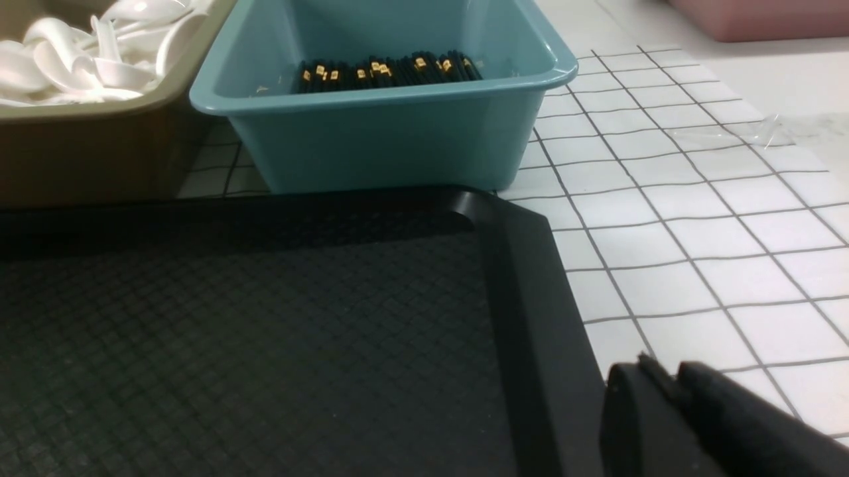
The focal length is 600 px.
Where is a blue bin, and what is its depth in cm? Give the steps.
Pixel: (398, 138)
Edges: (189, 96), (543, 96)
Apparent size = 543 - 189 = 354 px
Actual size ≈ 20.7 cm
Depth = focal length * actual size / apparent size = 600 * 20.7 / 354 = 35.1 cm
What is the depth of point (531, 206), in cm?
42.2
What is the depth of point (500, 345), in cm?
31.8
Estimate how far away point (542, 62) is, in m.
0.390
